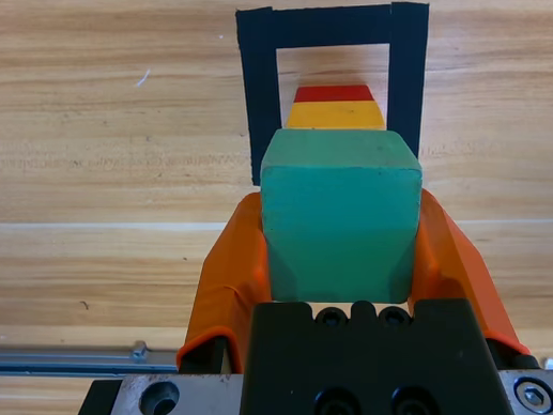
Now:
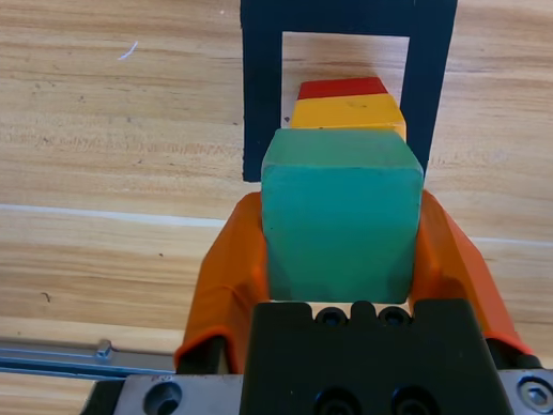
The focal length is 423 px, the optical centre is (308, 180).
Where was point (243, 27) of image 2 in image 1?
[241, 48]
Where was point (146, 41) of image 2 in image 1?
[157, 68]
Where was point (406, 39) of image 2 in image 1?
[387, 45]
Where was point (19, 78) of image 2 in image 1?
[50, 110]
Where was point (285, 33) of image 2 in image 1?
[278, 50]
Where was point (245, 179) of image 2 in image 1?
[254, 183]
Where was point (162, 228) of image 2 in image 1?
[183, 234]
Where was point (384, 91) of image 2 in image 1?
[369, 94]
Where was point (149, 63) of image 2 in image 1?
[161, 87]
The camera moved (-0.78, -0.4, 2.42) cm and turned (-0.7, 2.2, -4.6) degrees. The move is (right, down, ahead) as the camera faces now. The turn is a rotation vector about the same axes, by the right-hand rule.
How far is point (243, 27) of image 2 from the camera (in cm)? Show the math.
Same point in image 1: (241, 48)
Lens distortion: small
Corrected for the turn = (241, 48) rotated by (0.7, -2.2, 4.6) degrees = (235, 36)
Shift in y = 36 - 27 = 9 px, too small to triangulate
Estimated depth ~ 20.7 cm
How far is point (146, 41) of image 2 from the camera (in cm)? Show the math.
Same point in image 1: (157, 68)
Lens distortion: small
Corrected for the turn = (157, 68) rotated by (0.7, -2.2, 4.6) degrees = (148, 48)
Shift in y = 48 - 41 = 7 px, too small to triangulate
Estimated depth ~ 21.2 cm
